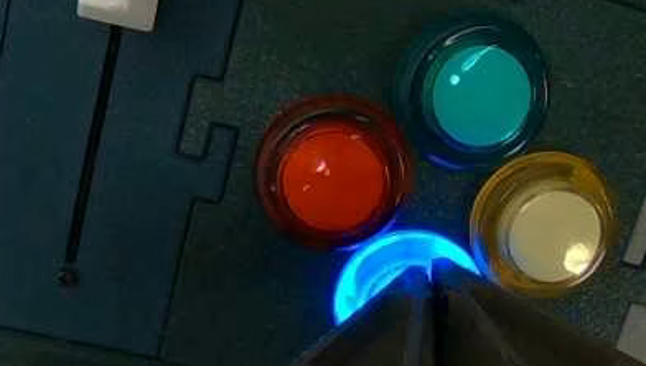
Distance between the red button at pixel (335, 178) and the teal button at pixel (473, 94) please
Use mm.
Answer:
About 32 millimetres
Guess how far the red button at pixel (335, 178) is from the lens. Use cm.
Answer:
About 14.3 centimetres
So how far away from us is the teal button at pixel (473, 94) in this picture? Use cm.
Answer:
About 13.9 centimetres
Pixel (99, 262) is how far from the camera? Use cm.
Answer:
About 15.3 centimetres
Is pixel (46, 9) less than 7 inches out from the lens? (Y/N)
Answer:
Y
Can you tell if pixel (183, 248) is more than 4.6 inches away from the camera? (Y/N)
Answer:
Y
